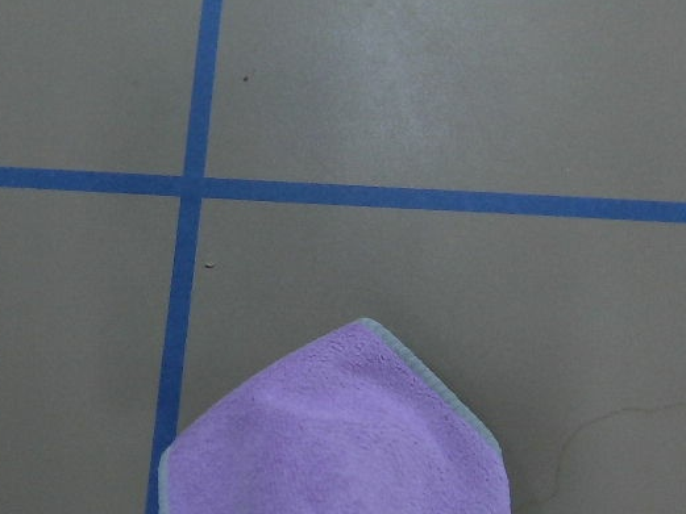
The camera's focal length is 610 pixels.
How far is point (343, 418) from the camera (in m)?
0.238
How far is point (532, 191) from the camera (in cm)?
28.9
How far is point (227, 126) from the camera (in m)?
0.296
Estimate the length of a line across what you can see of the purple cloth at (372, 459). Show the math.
Physical size ≈ 14.2 cm
Edges: (162, 459), (501, 459)
Size in the image = 501 − 162 = 339 px
